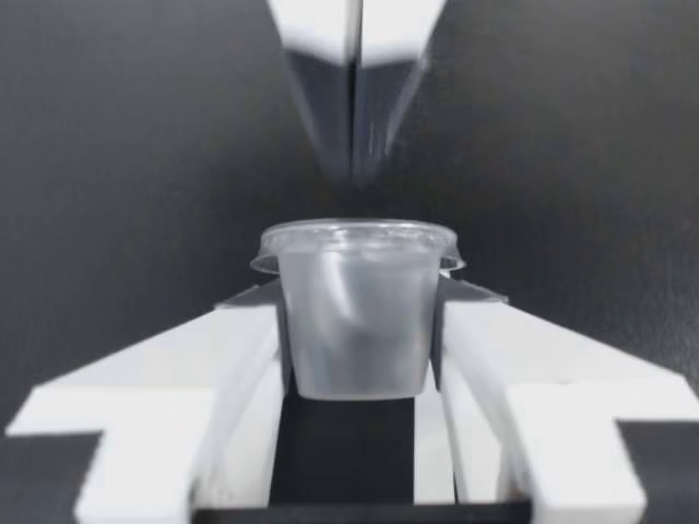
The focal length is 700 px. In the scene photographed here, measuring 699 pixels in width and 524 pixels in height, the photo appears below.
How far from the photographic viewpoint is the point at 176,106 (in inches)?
6.36

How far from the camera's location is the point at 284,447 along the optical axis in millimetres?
139

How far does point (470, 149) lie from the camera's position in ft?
0.512

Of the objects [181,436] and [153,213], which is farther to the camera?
[153,213]

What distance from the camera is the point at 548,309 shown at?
141 millimetres

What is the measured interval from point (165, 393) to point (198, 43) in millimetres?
123

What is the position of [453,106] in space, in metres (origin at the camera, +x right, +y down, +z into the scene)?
(0.019, -0.035, 0.161)

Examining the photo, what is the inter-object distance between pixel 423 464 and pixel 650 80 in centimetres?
10.3

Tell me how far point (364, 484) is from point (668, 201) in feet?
0.289

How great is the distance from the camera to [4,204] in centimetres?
15.1

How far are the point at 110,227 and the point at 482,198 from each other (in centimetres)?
8.0

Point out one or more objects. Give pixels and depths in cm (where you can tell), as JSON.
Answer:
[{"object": "clear cup", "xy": [355, 321]}, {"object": "lid", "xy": [357, 236], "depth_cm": 10.3}]

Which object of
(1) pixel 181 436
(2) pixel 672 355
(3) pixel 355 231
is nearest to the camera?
(1) pixel 181 436

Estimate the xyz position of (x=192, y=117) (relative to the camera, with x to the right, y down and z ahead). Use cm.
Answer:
(-4.1, -3.3, 16.0)

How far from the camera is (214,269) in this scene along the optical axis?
0.144 m

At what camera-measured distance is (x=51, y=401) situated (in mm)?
66

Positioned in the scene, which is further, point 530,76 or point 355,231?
point 530,76

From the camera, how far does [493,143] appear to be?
0.514 ft
